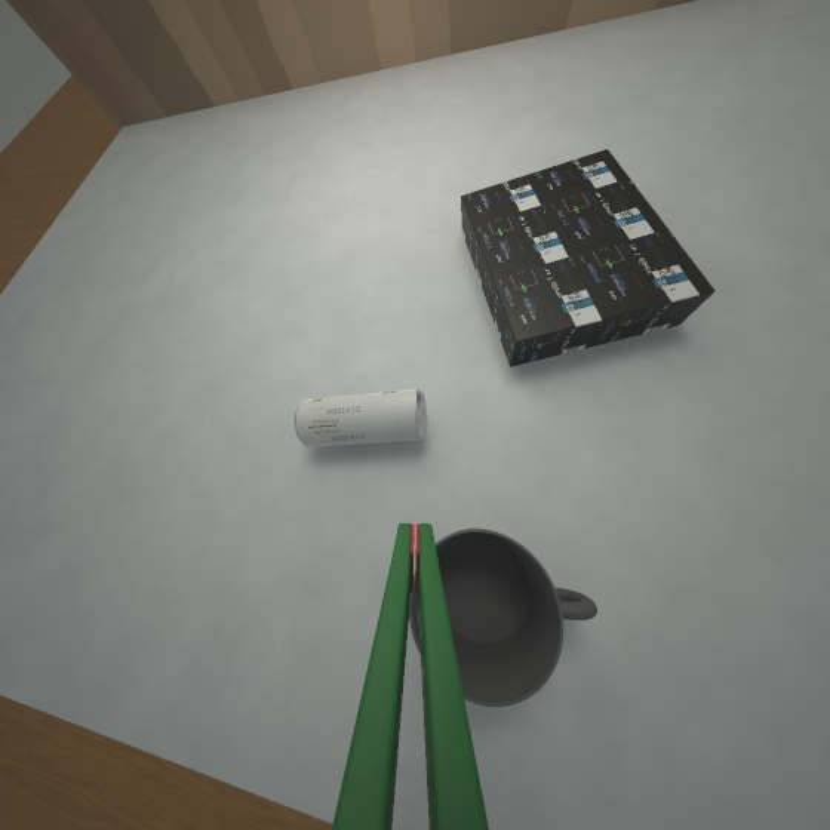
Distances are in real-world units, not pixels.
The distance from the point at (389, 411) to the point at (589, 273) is 246 millimeters.
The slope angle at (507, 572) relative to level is 0°.
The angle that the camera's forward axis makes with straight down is 23°.
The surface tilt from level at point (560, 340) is 90°.
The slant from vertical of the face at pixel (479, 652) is 5°.
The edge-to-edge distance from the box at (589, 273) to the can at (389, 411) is 102 millimeters.
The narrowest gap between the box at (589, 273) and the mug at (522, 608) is 175 millimeters.
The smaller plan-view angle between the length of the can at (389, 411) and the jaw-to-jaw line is 2°.
